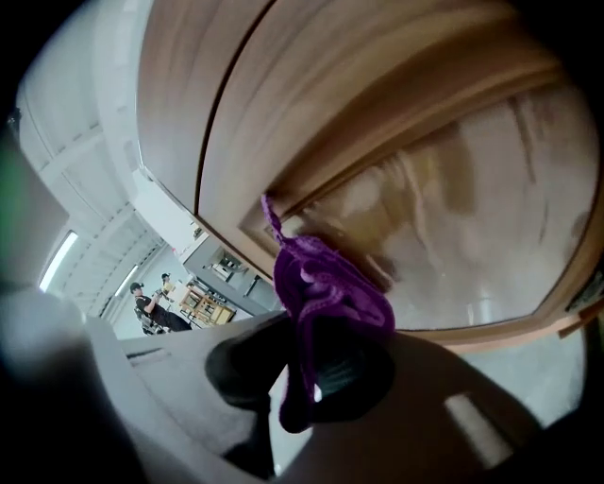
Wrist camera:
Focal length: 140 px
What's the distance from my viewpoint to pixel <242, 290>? 30.1 inches
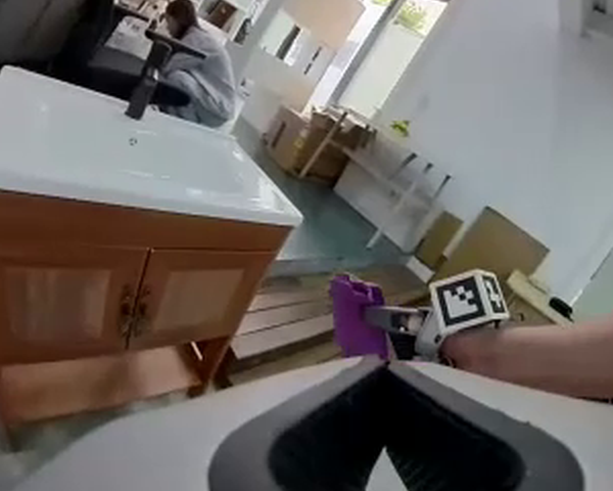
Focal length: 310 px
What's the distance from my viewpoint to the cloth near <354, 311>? 18.6 inches
